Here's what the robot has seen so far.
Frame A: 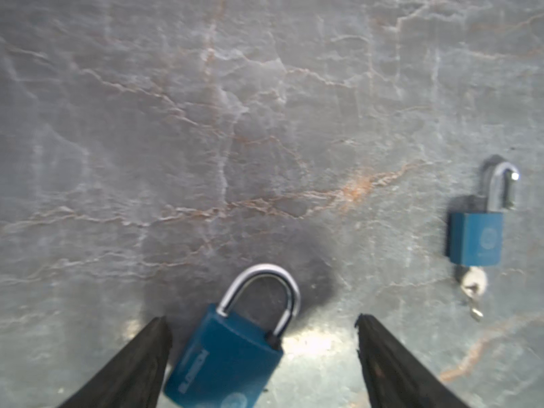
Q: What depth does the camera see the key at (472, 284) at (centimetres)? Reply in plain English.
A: Around 12.6 centimetres.
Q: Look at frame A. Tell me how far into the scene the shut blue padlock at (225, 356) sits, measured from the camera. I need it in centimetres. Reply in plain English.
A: About 9.0 centimetres.
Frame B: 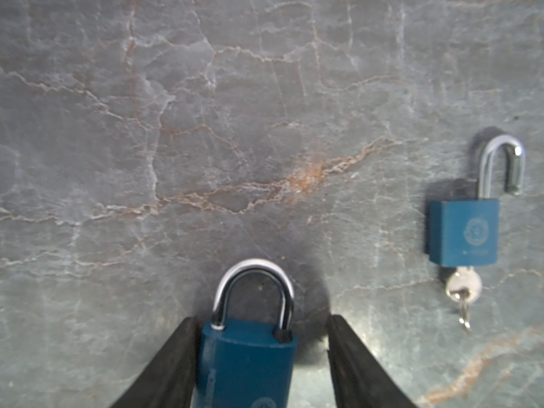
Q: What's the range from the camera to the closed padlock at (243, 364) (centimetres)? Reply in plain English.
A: Close to 8.2 centimetres.
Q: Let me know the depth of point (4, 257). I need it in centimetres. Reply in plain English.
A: Somewhere near 8.8 centimetres.
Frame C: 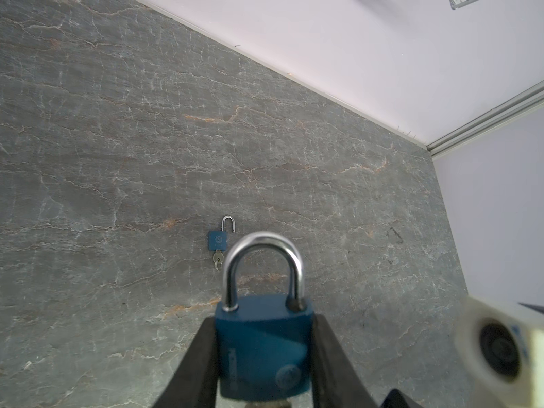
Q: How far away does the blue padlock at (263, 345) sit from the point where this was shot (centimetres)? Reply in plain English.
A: Around 8.0 centimetres.
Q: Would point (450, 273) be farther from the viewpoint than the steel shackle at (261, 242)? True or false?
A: true
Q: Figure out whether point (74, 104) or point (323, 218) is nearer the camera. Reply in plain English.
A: Point (74, 104), by the look of it.
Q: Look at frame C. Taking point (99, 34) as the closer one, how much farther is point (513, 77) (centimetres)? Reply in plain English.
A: It's 22.4 centimetres farther away.
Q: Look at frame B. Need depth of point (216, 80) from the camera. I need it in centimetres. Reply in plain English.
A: 9.0 centimetres from the camera.
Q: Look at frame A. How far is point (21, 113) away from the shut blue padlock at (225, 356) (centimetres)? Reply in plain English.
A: They're about 11.5 centimetres apart.
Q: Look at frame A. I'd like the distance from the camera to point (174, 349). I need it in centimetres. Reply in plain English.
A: I'd say 9.9 centimetres.
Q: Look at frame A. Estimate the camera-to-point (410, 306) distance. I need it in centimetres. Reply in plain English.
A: Somewhere near 12.4 centimetres.
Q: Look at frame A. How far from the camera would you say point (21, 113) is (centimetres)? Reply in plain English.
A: Estimated at 7.9 centimetres.
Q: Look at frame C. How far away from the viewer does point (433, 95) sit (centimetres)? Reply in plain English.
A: Somewhere near 60.1 centimetres.
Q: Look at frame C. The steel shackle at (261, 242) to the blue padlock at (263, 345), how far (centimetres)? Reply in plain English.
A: It comes to 3.4 centimetres.
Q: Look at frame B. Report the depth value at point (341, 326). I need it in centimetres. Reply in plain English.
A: Maybe 8.7 centimetres.
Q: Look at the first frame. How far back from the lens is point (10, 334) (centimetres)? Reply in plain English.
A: Looks like 8.4 centimetres.
